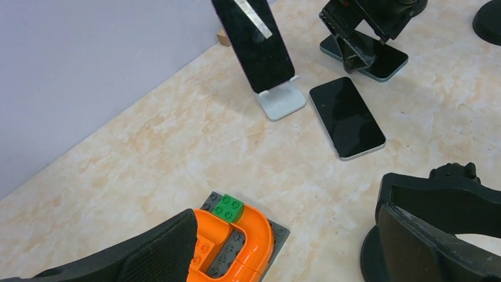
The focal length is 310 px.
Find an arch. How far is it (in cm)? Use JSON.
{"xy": [256, 244], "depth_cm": 36.8}
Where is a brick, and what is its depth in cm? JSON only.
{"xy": [231, 207], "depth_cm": 39.7}
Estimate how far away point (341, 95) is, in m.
0.486
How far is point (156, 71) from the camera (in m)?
0.587
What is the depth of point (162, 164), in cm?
49.6
